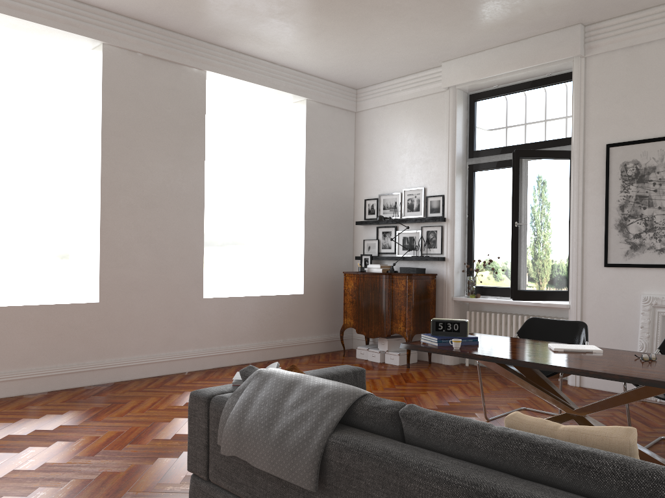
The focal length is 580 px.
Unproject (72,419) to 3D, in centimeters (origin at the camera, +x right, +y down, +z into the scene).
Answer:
(-217, 132, 481)

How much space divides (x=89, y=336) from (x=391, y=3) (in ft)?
15.4

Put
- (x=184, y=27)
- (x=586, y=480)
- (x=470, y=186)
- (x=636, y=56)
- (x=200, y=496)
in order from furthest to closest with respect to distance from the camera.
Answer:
(x=470, y=186) > (x=184, y=27) > (x=636, y=56) > (x=200, y=496) > (x=586, y=480)

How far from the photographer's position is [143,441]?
426 centimetres

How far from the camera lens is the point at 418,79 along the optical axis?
7964 millimetres

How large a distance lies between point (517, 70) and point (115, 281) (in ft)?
17.1

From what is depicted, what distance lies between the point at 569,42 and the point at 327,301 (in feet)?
15.0

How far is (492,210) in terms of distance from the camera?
7499 millimetres

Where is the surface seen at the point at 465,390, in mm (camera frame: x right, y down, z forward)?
(1417, 1373, 6112)

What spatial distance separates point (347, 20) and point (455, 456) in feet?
17.6

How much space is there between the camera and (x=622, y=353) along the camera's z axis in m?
3.99

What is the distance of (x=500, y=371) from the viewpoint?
4082 millimetres

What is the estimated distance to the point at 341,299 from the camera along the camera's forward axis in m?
8.72

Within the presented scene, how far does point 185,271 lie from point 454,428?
17.2 feet

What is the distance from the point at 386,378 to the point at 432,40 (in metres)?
4.03

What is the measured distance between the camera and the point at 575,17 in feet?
20.2

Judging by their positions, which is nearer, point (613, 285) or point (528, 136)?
point (613, 285)

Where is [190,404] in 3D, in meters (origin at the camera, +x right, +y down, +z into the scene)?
(-0.77, 0.78, 3.12)

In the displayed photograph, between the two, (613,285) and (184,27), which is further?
(184,27)

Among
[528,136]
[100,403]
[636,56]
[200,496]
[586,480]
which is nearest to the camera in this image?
[586,480]

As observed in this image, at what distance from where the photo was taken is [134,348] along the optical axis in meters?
6.44

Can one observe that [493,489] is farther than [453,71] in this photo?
No

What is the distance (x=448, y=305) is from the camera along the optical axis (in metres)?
7.61
